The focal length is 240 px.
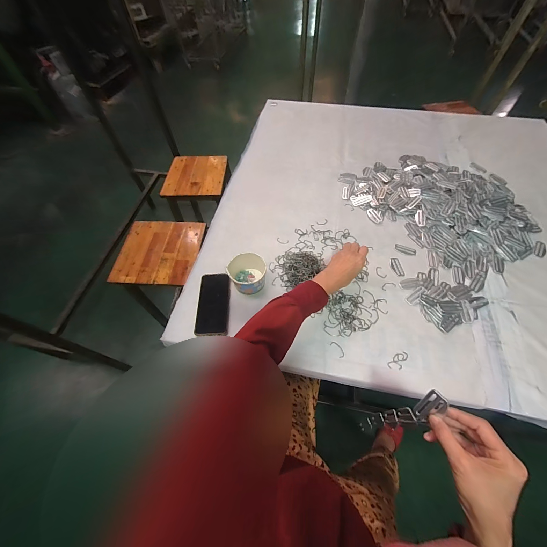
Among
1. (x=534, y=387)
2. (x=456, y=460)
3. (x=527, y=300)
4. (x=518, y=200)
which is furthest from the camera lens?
(x=518, y=200)

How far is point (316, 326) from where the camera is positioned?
58.3 centimetres

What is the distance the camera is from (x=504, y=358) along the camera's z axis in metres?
0.531

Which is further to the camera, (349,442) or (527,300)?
(349,442)

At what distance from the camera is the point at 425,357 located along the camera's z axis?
539mm

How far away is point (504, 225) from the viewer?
70.9cm

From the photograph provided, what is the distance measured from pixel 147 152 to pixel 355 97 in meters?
1.953

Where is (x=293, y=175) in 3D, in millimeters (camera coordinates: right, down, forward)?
(73, -360, 891)

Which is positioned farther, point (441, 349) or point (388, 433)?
point (388, 433)

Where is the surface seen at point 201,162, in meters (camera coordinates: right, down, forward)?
(-0.365, -0.561, 1.228)

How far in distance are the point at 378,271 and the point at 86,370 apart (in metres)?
1.354

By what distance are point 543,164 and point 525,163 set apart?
54 mm

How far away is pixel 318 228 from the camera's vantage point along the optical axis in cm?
74.8

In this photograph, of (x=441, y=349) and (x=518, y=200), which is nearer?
(x=441, y=349)

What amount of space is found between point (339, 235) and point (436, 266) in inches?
10.75

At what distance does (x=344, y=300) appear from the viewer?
2.026 ft

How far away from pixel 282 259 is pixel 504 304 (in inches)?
22.22

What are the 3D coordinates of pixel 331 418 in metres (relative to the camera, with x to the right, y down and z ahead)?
(0.270, 0.671, 1.129)

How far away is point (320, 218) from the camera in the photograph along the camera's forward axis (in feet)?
2.543

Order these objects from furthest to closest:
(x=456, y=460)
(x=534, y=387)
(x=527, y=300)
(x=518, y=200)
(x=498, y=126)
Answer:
1. (x=498, y=126)
2. (x=518, y=200)
3. (x=527, y=300)
4. (x=534, y=387)
5. (x=456, y=460)

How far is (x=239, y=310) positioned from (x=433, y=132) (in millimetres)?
1094

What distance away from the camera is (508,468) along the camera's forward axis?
258 mm

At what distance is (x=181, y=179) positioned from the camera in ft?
3.753
